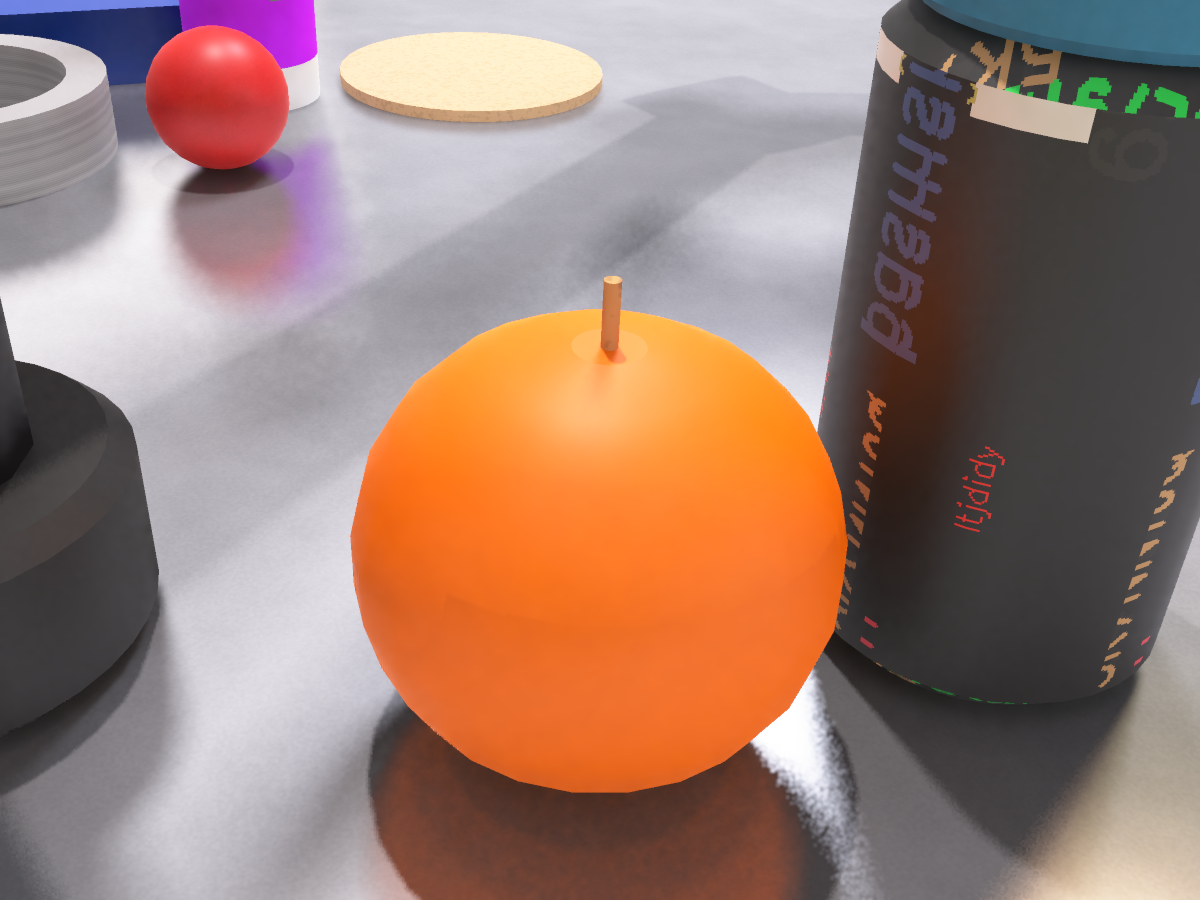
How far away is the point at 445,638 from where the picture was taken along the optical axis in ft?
0.56

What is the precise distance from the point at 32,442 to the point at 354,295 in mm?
138

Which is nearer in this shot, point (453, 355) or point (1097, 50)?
point (1097, 50)

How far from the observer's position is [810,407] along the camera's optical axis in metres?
0.30

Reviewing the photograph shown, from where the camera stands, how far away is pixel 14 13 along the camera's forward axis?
0.45 meters

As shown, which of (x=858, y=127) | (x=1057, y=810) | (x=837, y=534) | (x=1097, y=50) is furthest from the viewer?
(x=858, y=127)

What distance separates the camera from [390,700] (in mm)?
218

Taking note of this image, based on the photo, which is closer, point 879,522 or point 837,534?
point 837,534

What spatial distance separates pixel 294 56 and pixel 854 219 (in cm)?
30.7

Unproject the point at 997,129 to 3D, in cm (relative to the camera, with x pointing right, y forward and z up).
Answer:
(5.2, 17.1, 4.2)

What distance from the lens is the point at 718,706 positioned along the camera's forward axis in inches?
6.80

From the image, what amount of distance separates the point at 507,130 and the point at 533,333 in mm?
285

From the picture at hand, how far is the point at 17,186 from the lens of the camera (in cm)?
38.3

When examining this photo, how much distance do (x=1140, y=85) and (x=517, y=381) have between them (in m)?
0.09

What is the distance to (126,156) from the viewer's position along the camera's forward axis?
1.375ft

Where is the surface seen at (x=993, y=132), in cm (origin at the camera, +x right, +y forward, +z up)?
(5.2, 17.2, 4.2)

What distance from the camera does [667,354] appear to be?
181mm
